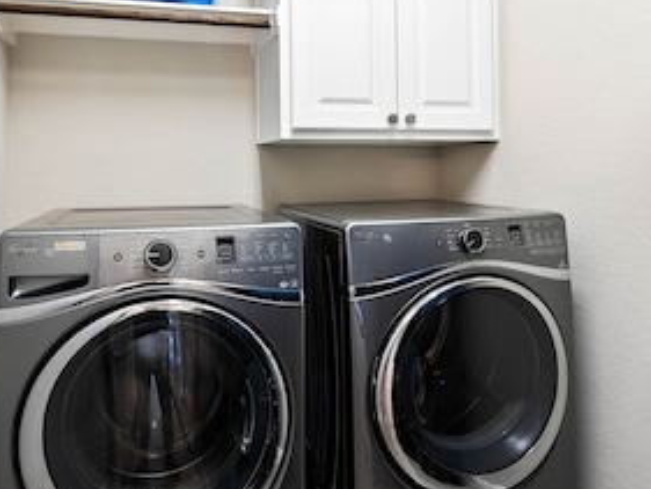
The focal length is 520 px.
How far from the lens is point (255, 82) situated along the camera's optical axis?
1.97m

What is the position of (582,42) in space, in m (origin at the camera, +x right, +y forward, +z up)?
(0.75, 1.59, 0.62)

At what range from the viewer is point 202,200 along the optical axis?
6.56 feet

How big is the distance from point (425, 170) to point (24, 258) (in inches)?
67.1

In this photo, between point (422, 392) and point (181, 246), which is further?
point (422, 392)

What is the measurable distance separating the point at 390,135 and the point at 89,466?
1.32 meters

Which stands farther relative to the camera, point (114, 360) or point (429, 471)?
point (429, 471)

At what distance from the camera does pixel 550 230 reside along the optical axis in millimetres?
1560

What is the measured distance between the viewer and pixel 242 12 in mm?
1565

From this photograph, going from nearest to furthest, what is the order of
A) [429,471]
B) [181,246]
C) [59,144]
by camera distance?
[181,246] < [429,471] < [59,144]

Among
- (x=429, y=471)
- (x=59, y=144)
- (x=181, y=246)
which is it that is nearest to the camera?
(x=181, y=246)

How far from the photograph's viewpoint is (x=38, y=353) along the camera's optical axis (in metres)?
1.08

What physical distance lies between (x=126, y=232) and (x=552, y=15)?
1.47m

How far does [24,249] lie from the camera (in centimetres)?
106

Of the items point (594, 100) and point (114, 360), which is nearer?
point (114, 360)

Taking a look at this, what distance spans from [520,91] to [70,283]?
1.57 m

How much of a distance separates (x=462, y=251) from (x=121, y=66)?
53.1 inches

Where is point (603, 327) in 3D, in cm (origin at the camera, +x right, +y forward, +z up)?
(76, 164, -21)

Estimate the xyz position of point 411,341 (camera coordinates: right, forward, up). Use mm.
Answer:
(208, 1477, -237)

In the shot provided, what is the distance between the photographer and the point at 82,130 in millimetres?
1789

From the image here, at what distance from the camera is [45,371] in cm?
109

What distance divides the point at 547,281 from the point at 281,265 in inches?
30.3

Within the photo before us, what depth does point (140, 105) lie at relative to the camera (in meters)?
1.85
